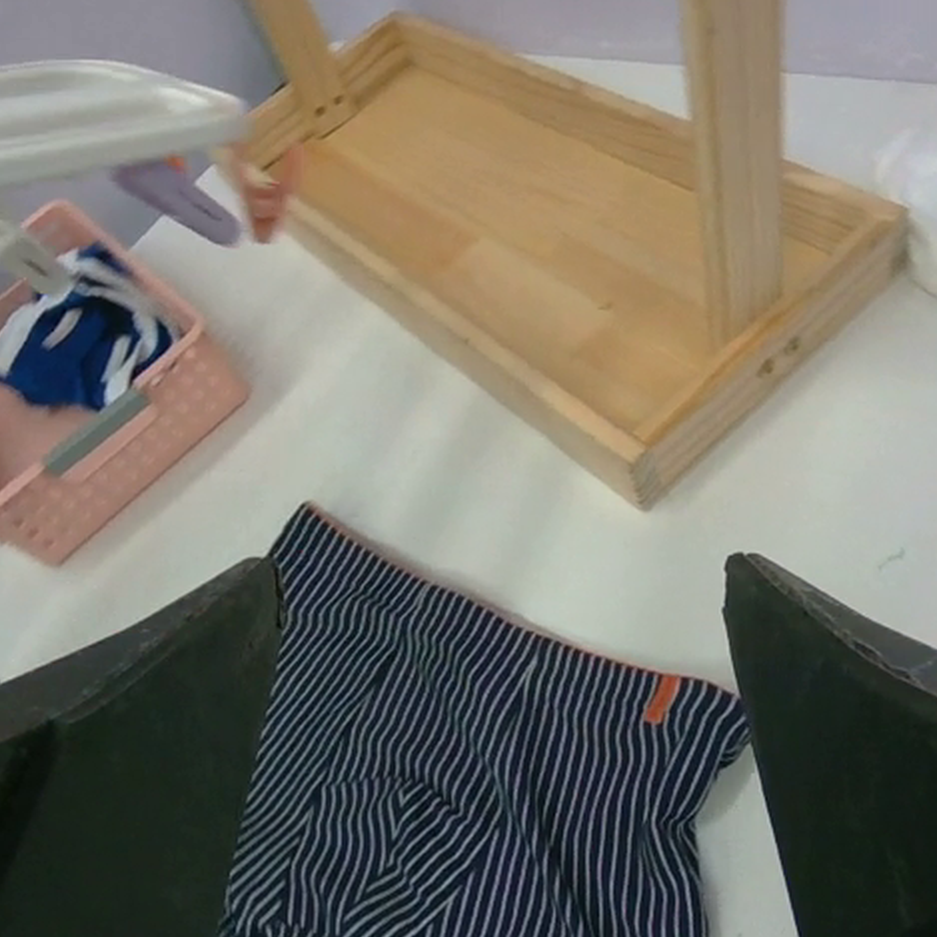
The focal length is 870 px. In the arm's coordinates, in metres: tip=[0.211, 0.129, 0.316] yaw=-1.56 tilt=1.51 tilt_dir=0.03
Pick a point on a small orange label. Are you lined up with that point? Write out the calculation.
Small orange label: at (668, 688)
Where the gripper would land if it went straight down: (688, 885)
Offset right in the image ≈ 0.001 m
Offset up in the image ≈ 0.090 m
Image right, in the arm's axes = (cos(yaw), sin(yaw)) = (cos(-1.56), sin(-1.56)) = (0.011, -1.000)
Image up, in the arm's axes = (-sin(yaw), cos(yaw)) = (1.000, 0.011)
Move = offset right · image right + offset up · image up = 0.001 · (0.011, -1.000) + 0.090 · (1.000, 0.011) = (0.090, 0.000) m
New position = tip + move = (0.211, 0.129) + (0.090, 0.000) = (0.301, 0.129) m
Length of the move = √(0.090² + 0.000²) = 0.090 m
Lined up (within 0.02 m)? 0.090 ≥ 0.02, so no
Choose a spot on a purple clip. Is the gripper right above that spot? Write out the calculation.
Purple clip: at (148, 180)
Where the gripper would land if it went straight down: (688, 885)
Offset right in the image ≈ -0.165 m
Offset up in the image ≈ 0.230 m
Image right, in the arm's axes = (cos(yaw), sin(yaw)) = (cos(-1.56), sin(-1.56)) = (0.011, -1.000)
Image up, in the arm's axes = (-sin(yaw), cos(yaw)) = (1.000, 0.011)
Move = offset right · image right + offset up · image up = -0.165 · (0.011, -1.000) + 0.230 · (1.000, 0.011) = (0.228, 0.168) m
New position = tip + move = (0.211, 0.129) + (0.228, 0.168) = (0.439, 0.297) m
Length of the move = √(0.228² + 0.168²) = 0.283 m
Lined up (within 0.02 m)? 0.283 ≥ 0.02, so no
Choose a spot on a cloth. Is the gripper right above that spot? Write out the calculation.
Cloth: at (484, 774)
Where the gripper would land if it went straight down: (688, 885)
Offset right in the image ≈ -0.099 m
Offset up in the image ≈ 0.060 m
Image right, in the arm's axes = (cos(yaw), sin(yaw)) = (cos(-1.56), sin(-1.56)) = (0.011, -1.000)
Image up, in the arm's axes = (-sin(yaw), cos(yaw)) = (1.000, 0.011)
Move = offset right · image right + offset up · image up = -0.099 · (0.011, -1.000) + 0.060 · (1.000, 0.011) = (0.059, 0.100) m
New position = tip + move = (0.211, 0.129) + (0.059, 0.100) = (0.270, 0.229) m
Length of the move = √(0.059² + 0.100²) = 0.116 m
Lined up (within 0.02 m)? 0.116 ≥ 0.02, so no
